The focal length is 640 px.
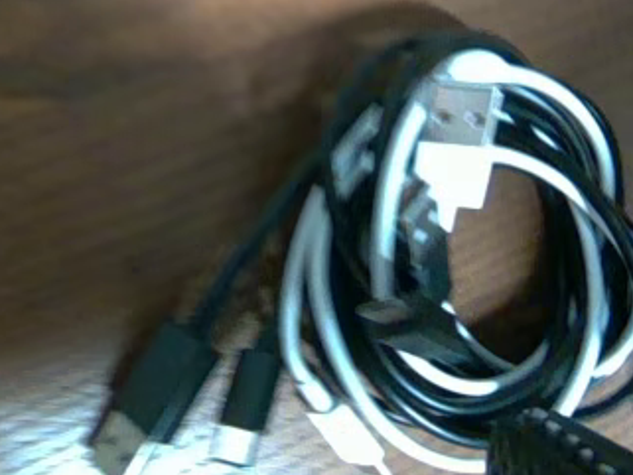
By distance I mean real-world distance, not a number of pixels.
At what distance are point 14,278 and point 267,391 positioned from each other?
56 mm

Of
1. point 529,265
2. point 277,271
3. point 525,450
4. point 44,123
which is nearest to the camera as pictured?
point 525,450

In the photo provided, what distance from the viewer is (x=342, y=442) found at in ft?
0.476

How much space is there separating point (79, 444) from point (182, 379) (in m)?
0.027

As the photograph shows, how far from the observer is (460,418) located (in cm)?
14.5

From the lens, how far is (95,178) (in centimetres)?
12.8

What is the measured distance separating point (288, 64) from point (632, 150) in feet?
0.344

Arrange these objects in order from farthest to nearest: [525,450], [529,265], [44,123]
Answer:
[529,265] > [44,123] > [525,450]

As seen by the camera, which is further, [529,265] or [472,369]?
[529,265]

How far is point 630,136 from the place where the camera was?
0.637 ft

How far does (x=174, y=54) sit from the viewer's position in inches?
5.34

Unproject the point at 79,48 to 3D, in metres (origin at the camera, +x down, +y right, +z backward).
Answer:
(-0.040, -0.049, -0.126)

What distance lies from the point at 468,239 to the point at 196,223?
7.1 cm

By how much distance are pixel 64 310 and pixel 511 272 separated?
113 millimetres

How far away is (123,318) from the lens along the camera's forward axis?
5.16 inches

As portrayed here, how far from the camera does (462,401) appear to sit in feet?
0.479

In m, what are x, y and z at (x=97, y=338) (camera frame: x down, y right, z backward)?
(0.021, -0.046, -0.129)

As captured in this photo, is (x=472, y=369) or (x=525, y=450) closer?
(x=525, y=450)

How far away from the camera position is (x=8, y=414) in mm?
121

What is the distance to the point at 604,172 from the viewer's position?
0.167 metres

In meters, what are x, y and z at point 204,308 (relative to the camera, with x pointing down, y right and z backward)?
(0.015, -0.024, -0.137)

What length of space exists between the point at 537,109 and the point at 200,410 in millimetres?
102
